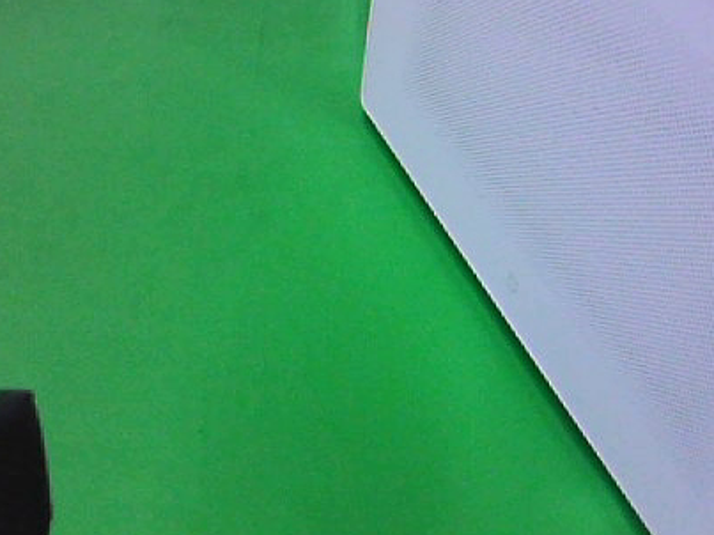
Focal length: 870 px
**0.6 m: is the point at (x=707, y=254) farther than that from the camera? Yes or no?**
no

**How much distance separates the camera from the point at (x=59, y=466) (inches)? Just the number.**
15.5

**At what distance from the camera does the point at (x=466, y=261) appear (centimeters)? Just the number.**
46.1

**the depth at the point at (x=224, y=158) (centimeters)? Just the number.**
51.4

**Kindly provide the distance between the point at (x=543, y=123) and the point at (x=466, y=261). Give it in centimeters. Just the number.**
11.8

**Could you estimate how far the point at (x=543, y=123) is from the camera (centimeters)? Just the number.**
35.9

